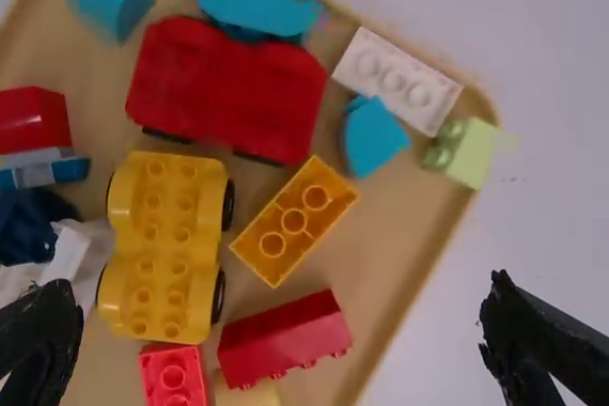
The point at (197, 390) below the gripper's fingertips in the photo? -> yes
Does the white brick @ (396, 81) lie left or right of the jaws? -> right
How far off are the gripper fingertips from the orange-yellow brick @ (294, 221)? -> 0.120 m
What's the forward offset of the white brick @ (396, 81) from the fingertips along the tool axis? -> 0.151 m
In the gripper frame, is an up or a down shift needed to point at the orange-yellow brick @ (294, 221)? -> down
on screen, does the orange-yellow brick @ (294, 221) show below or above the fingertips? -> above
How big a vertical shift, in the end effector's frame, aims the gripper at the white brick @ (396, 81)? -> 0.008 m up
